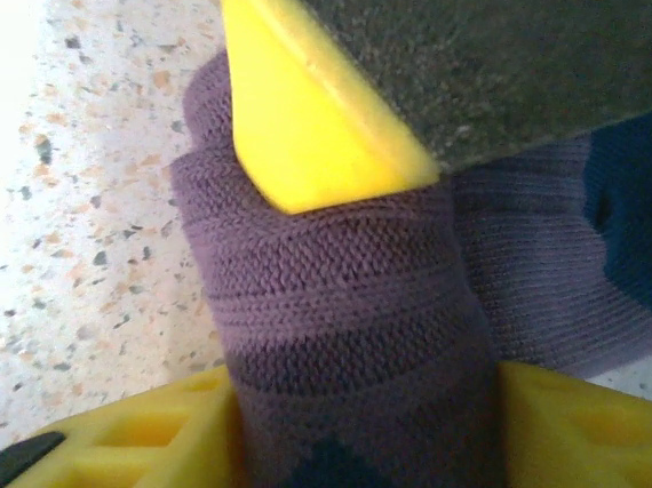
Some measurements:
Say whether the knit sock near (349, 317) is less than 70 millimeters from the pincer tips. Yep.
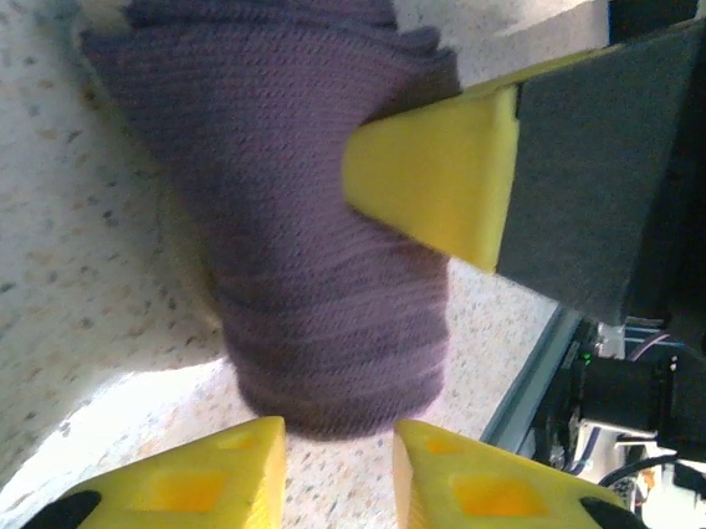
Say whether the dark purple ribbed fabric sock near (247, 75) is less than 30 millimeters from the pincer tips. Nope.
